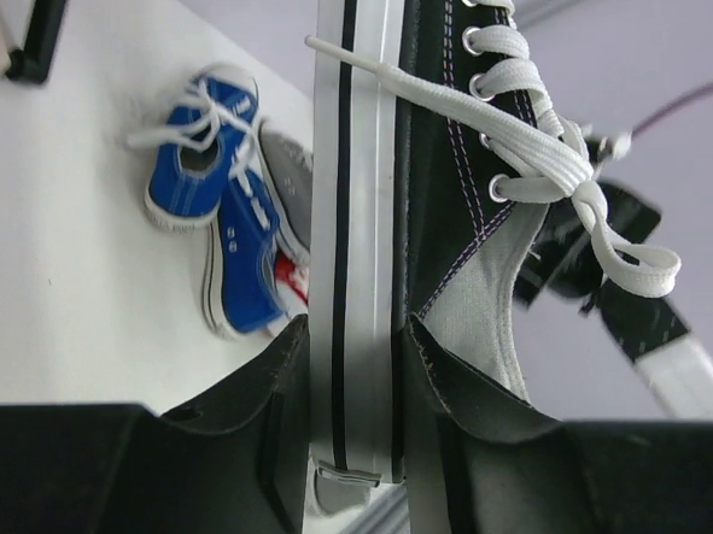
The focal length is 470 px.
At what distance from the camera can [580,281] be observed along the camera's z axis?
0.444 meters

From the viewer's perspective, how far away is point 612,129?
75.7 cm

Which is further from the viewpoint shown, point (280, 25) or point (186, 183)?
point (280, 25)

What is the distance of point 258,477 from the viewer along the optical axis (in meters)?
0.063

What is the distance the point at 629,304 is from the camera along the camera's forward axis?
420mm

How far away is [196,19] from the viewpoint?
64.0cm

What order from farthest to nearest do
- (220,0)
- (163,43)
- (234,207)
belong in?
(220,0) > (163,43) > (234,207)

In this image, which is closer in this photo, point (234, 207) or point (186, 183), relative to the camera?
point (186, 183)

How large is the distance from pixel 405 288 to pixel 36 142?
377 millimetres

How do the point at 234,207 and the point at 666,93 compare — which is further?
the point at 666,93

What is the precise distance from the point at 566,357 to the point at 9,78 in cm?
78.3

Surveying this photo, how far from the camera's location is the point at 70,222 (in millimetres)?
376

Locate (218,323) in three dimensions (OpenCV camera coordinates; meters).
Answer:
(-0.138, 0.057, 0.470)

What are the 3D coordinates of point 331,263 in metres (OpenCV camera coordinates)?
(-0.007, -0.001, 0.126)

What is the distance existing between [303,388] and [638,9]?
2.999 feet

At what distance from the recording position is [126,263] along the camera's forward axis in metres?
0.412

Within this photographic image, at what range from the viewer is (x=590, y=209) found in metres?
0.144

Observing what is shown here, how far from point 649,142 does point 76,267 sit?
796 millimetres

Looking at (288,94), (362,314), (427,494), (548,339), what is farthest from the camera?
(288,94)

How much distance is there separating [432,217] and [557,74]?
2.614 feet

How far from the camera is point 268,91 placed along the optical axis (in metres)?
0.769

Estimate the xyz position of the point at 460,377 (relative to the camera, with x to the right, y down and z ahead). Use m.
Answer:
(0.020, 0.022, 0.092)

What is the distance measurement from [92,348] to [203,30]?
0.487m
